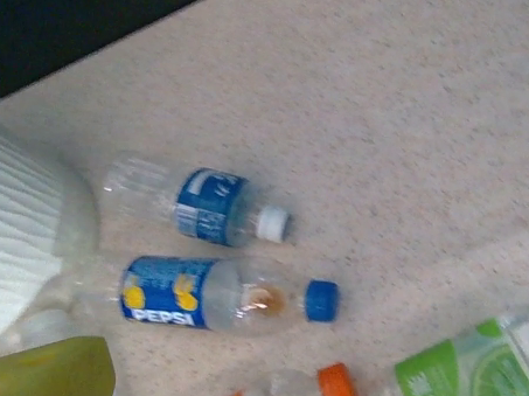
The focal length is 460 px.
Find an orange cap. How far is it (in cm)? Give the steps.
Location: (334, 380)
Edges: (323, 393), (351, 383)
Size in pixels = √((351 − 323)² + (393 − 383)²) = 30 px
True size ≈ 2.0 cm
Distance = focal length × true size / size in pixels = 460 × 2.0 / 30 = 30.7 cm
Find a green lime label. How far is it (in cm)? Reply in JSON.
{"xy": [427, 376], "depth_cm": 27.8}
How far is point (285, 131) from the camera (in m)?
0.45
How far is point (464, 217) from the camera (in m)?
0.36
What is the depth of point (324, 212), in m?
0.40
